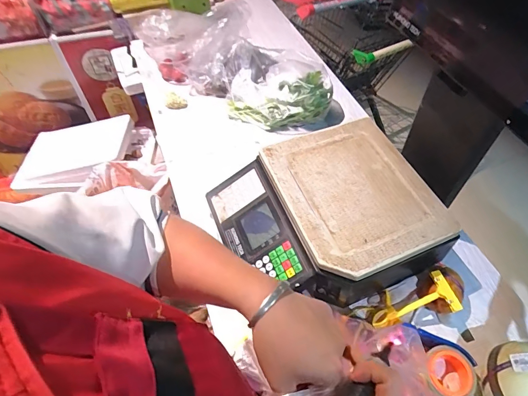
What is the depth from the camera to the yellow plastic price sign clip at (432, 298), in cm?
67.9
